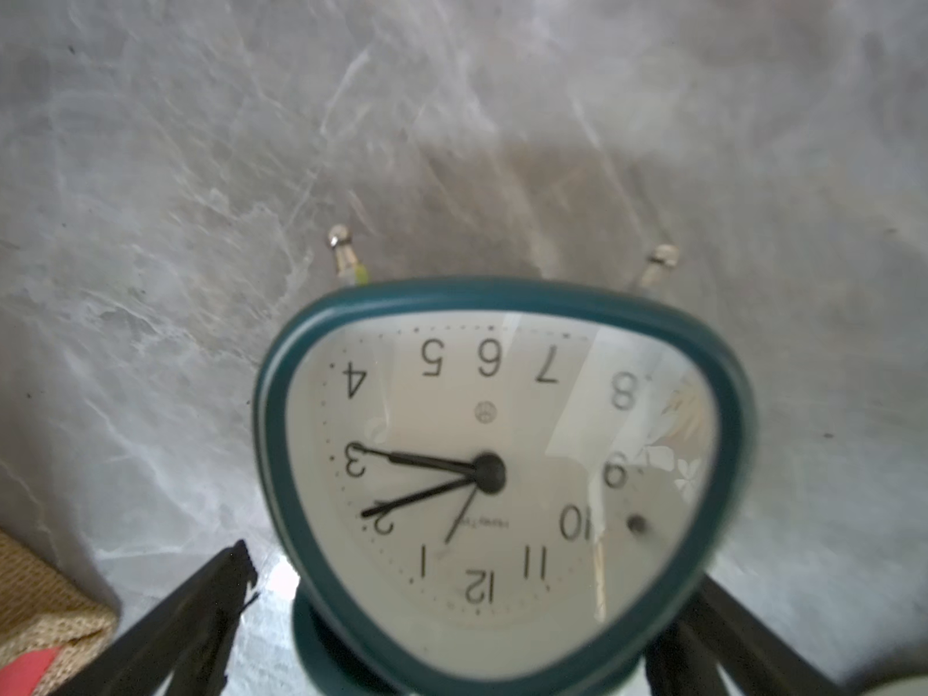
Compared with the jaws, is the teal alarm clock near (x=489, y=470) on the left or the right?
I'm going with right.

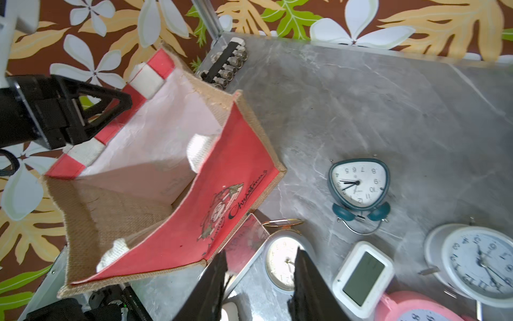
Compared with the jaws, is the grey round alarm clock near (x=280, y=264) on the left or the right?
I'm going with right.

